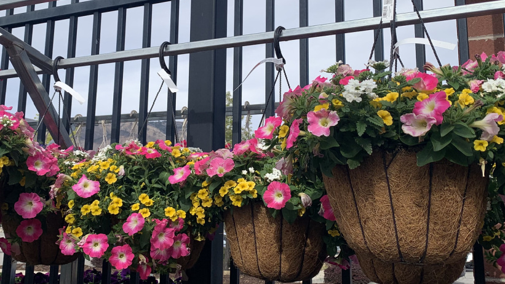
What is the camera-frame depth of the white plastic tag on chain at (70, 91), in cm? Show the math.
Edge pixels: (54, 83), (86, 100)
Actual span across the view ≈ 13.4 cm
Span in the image = sqrt((86 - 54)^2 + (100 - 83)^2) = 36 px
Focal length ≈ 440 px
Distance from the camera = focal length * actual span / span in the image = 440 * 13.4 / 36 = 163.8 cm
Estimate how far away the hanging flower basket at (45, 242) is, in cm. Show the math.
Edge pixels: (11, 254), (79, 254)
Actual span across the view ≈ 25.2 cm
Span in the image = 79 - 11 = 68 px
Distance from the camera = focal length * actual span / span in the image = 440 * 25.2 / 68 = 163.1 cm
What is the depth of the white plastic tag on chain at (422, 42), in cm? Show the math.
Edge pixels: (396, 42), (456, 44)
Actual span across the view ≈ 14.6 cm
Span in the image = sqrt((456 - 396)^2 + (44 - 42)^2) = 60 px
Distance from the camera = focal length * actual span / span in the image = 440 * 14.6 / 60 = 107.1 cm
